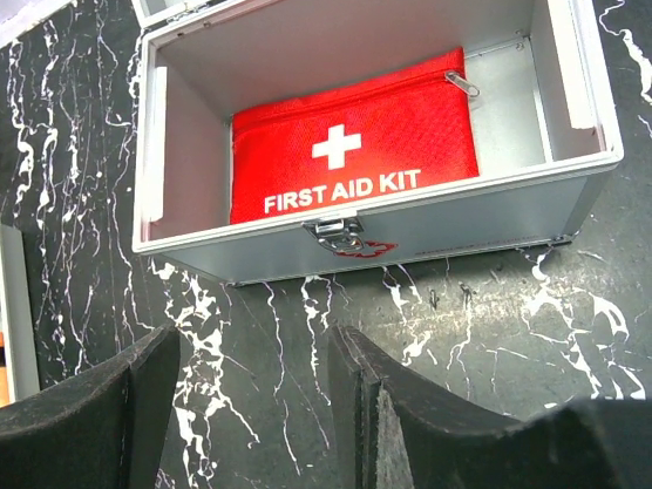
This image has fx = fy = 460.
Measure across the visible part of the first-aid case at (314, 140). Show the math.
Physical span ≈ 25.8 cm
Endpoints: (137, 140), (619, 140)
Apparent span = 619 − 137 = 482 px
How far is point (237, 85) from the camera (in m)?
0.364
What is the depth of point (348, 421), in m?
0.112
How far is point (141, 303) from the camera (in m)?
0.422
